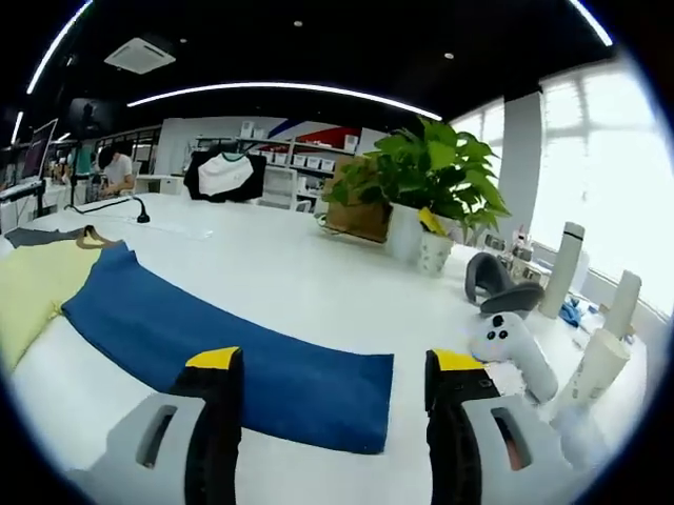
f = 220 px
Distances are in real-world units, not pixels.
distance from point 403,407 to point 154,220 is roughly 63.0 cm
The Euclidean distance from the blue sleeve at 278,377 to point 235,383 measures 6.0 cm.
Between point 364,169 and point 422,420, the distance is 54.1 cm.
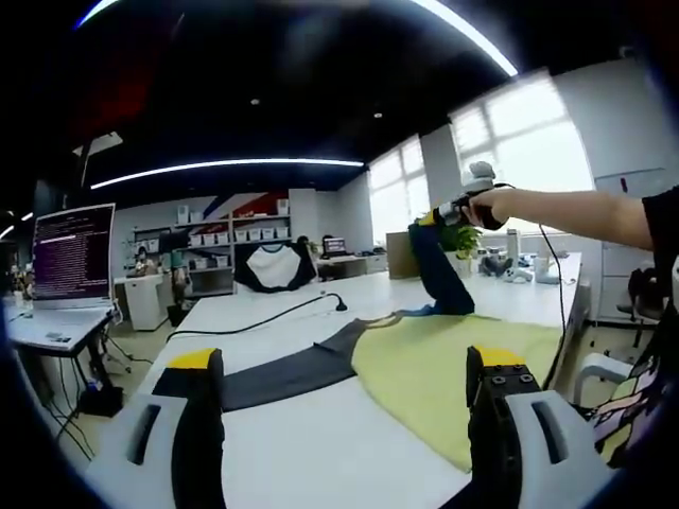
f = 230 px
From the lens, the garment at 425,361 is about 32.7 cm away.
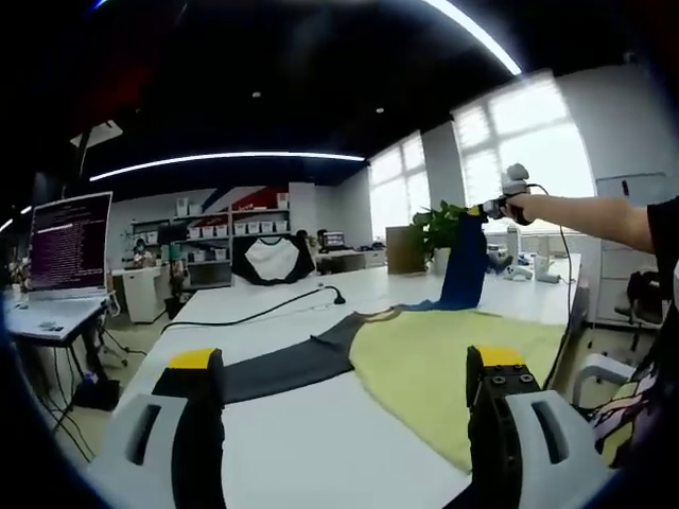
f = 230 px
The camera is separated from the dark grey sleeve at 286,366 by 31.8 cm.
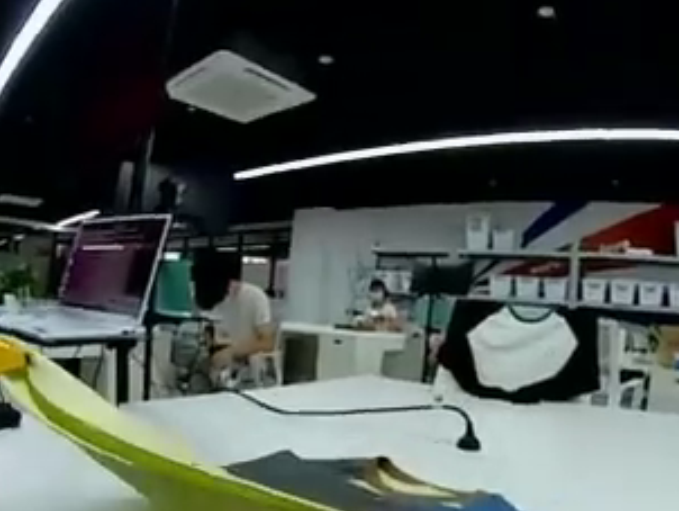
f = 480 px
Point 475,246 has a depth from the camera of 526.1 cm.
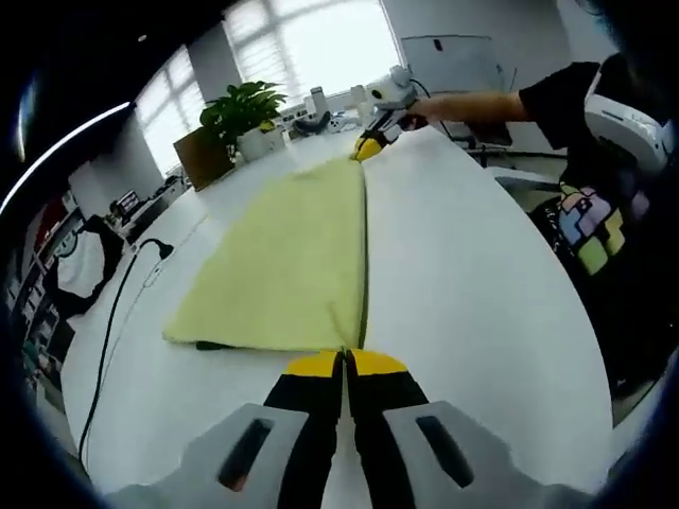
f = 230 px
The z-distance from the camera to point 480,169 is 27.4 cm.
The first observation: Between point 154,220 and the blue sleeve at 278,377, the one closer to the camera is the blue sleeve at 278,377.
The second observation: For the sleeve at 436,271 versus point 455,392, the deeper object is the sleeve at 436,271.
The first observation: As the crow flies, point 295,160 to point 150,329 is 504.2 cm.
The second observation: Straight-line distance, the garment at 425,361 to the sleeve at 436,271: 21.7 cm.
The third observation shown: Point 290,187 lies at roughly 531.2 cm from the camera.
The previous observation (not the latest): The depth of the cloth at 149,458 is 19.5 cm.
